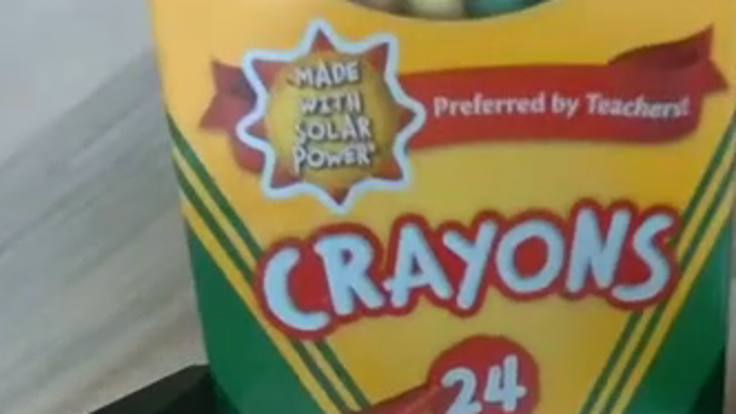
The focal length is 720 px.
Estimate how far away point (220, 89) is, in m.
0.08
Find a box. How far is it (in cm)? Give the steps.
Location: (448, 29)
Edge pixels: (178, 177), (732, 177)
Apparent span = 732 − 178 = 554 px
Actual span ≈ 6.9 cm
Depth = focal length × actual span / apparent span = 720 × 6.9 / 554 = 9.0 cm
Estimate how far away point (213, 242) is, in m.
0.09
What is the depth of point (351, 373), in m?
0.10
